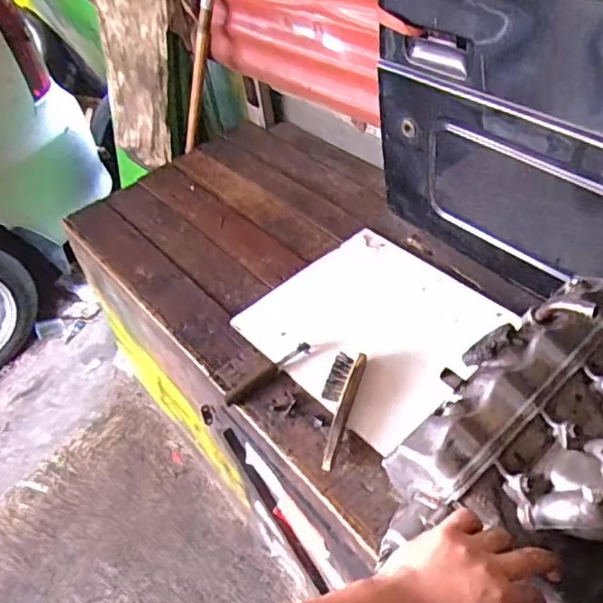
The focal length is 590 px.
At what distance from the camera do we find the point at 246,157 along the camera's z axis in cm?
148.7

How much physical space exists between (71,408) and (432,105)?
154.2 centimetres

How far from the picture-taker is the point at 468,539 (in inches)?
18.23

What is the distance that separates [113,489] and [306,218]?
92.8cm

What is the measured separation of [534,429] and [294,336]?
0.547 meters

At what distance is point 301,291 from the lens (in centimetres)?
111.9

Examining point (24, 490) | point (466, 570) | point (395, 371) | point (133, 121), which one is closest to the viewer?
point (466, 570)

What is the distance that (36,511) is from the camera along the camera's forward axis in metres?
1.535

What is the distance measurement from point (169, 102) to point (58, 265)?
2.786ft

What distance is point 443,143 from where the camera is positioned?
1.032 meters

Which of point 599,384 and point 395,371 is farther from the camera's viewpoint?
point 395,371

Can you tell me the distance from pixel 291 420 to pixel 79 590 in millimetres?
843

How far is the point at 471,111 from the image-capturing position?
954 mm

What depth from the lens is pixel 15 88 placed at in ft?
5.651

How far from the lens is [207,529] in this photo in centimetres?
149.4

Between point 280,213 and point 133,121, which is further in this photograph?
point 133,121

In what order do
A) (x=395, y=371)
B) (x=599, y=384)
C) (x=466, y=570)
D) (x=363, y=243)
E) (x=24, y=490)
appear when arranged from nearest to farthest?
(x=466, y=570)
(x=599, y=384)
(x=395, y=371)
(x=363, y=243)
(x=24, y=490)

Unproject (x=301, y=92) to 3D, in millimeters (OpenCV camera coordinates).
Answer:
(0, -486, 1382)

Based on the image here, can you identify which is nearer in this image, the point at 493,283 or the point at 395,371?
the point at 395,371

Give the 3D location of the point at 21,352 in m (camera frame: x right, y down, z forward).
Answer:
(-0.968, 0.176, 2.052)

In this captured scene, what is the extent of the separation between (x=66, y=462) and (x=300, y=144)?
107.7 cm

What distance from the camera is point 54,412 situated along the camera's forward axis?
195.4 cm

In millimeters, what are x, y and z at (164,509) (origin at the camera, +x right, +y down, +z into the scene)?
(-360, 546, 1553)
